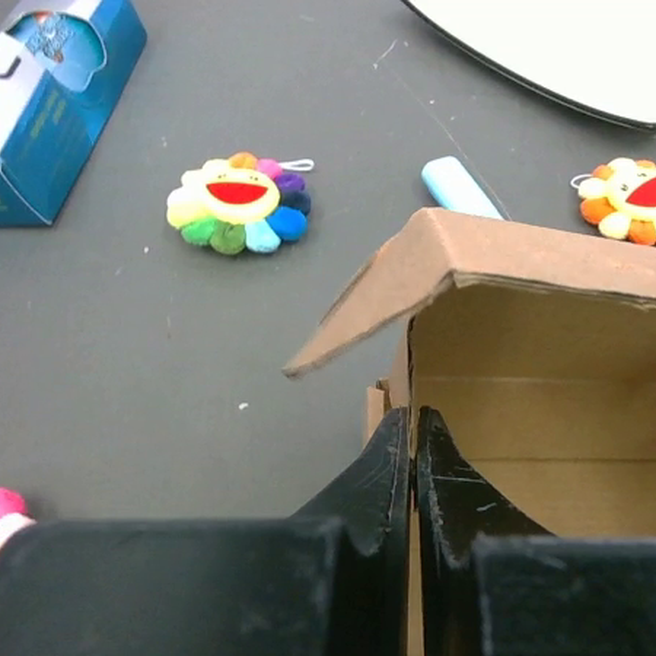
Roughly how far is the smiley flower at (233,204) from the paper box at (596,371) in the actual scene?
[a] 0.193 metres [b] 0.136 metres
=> [a]
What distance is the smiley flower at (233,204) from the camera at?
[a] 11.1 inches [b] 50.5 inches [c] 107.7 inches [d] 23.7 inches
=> [a]
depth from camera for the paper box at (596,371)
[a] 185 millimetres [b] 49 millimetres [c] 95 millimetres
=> [a]
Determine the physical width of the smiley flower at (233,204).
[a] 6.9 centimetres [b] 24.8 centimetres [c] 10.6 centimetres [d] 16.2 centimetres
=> [a]
